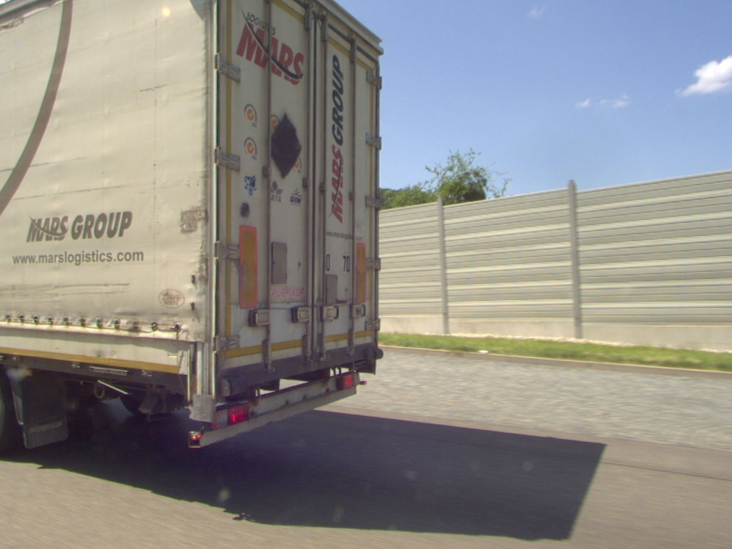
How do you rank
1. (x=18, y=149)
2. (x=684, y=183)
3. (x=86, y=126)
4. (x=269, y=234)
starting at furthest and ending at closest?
1. (x=684, y=183)
2. (x=18, y=149)
3. (x=86, y=126)
4. (x=269, y=234)

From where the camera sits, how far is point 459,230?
18462mm

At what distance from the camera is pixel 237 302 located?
12.0 feet

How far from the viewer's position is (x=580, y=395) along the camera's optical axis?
8.71 metres

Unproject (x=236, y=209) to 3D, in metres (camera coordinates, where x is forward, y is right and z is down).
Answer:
(3.67, -0.83, -0.40)

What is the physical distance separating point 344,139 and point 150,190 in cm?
154

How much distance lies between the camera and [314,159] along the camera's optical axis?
4118mm

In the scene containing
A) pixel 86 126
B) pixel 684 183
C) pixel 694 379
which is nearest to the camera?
pixel 86 126

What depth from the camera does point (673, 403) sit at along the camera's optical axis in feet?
26.9

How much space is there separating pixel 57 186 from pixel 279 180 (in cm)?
207

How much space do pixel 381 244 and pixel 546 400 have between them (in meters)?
4.35

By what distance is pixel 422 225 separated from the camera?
1921 cm

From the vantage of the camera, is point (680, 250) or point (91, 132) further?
point (680, 250)

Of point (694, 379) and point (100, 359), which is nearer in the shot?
point (100, 359)

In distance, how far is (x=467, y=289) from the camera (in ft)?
60.2

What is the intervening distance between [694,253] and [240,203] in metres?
14.1

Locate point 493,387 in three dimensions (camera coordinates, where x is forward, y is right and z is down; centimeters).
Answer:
(941, 199, 171)

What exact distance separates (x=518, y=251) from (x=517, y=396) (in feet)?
30.8

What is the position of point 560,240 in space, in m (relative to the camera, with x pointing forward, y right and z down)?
(16.68, 5.30, -0.88)

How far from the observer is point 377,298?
17.0 feet

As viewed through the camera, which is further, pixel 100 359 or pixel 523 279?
pixel 523 279

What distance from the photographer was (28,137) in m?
4.67

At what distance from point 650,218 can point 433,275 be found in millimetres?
6292
